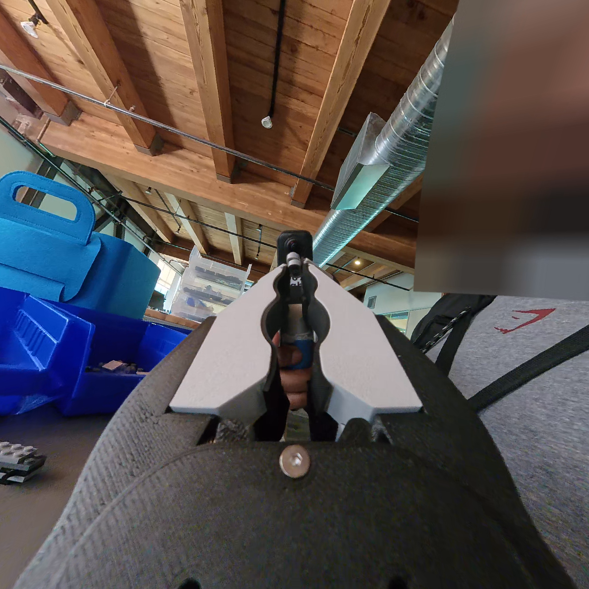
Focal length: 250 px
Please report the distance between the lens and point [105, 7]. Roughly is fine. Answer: 229 cm
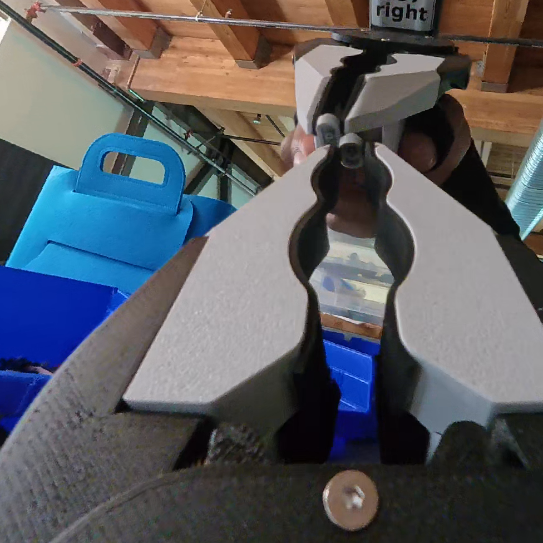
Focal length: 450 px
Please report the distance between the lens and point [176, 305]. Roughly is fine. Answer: 9 cm
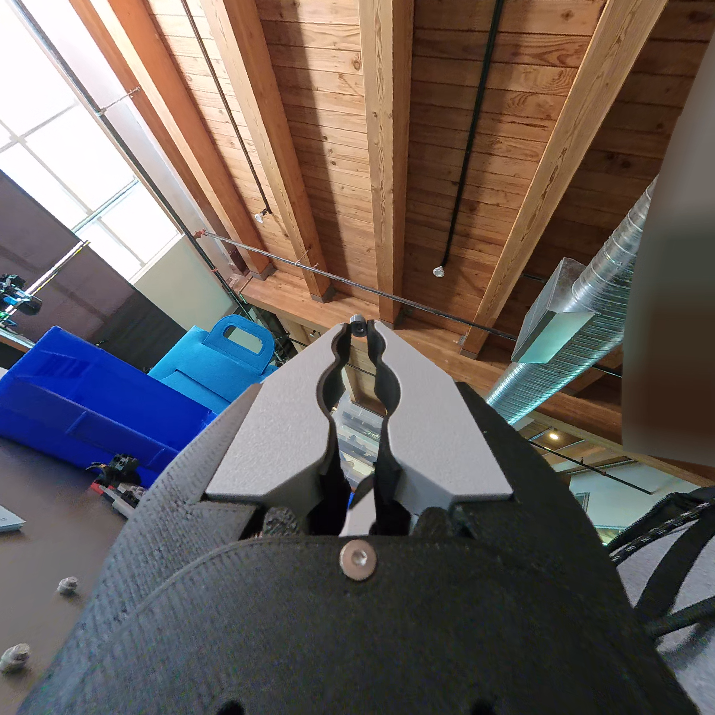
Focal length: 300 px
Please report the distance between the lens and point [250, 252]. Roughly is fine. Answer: 468 cm
